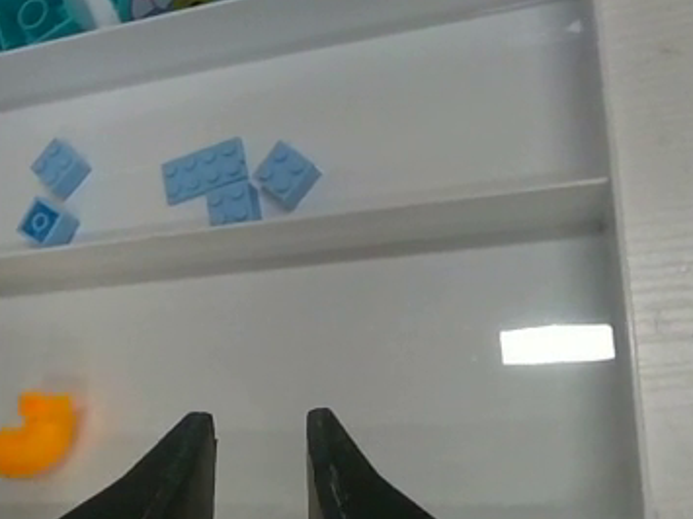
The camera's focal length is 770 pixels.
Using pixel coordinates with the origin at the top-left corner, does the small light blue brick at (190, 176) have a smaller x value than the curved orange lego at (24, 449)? no
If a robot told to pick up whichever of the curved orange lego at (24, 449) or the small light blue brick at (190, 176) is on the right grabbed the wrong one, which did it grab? the curved orange lego
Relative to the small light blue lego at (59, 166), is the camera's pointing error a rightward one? yes
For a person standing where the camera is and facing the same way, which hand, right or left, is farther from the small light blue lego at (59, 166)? right
